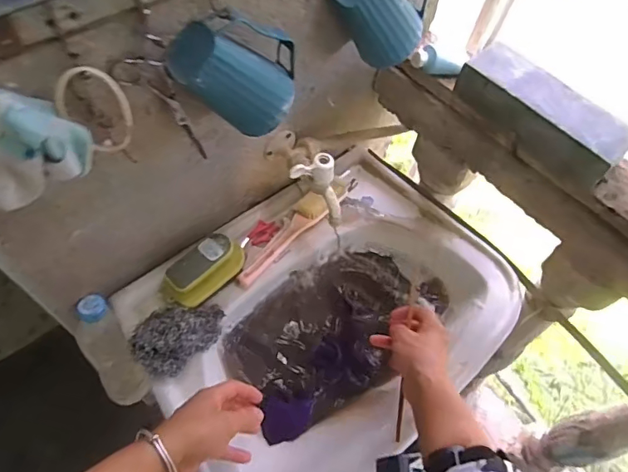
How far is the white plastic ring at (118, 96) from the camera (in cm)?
38.8
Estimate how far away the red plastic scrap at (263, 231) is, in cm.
69.9
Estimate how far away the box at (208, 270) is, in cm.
62.1
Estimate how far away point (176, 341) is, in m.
0.569
